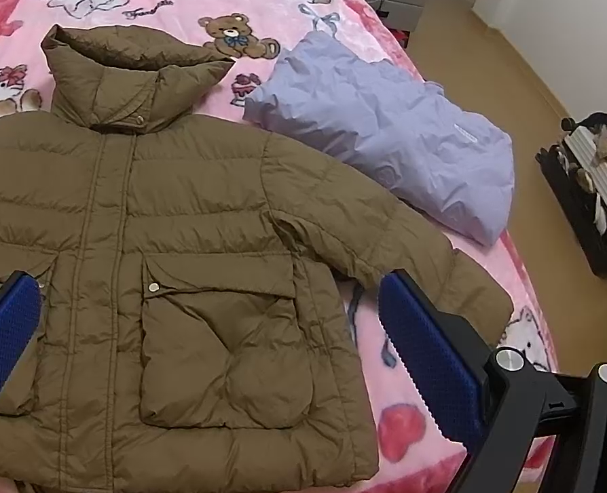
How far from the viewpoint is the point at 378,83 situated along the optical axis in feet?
2.864

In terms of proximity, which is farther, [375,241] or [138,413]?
[375,241]

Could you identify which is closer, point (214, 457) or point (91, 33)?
point (214, 457)

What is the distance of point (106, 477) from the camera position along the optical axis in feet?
1.343

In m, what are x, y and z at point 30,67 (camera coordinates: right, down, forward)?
(-0.625, -0.402, 0.757)

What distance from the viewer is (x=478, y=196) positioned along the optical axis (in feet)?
2.536

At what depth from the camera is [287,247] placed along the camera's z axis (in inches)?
25.49

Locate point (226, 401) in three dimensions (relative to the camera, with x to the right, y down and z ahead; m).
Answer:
(-0.087, 0.197, 0.500)

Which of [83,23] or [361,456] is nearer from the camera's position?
[361,456]

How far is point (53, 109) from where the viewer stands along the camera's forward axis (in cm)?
68.2

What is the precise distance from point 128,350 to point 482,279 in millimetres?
562

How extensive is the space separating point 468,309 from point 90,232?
601 millimetres

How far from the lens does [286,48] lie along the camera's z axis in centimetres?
102.7

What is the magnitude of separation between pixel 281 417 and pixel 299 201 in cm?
33.7

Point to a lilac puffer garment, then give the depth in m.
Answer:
(389,137), 0.779 m

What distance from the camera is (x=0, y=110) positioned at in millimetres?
673

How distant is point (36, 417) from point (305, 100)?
71.5 centimetres

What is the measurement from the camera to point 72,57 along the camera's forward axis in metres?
0.664
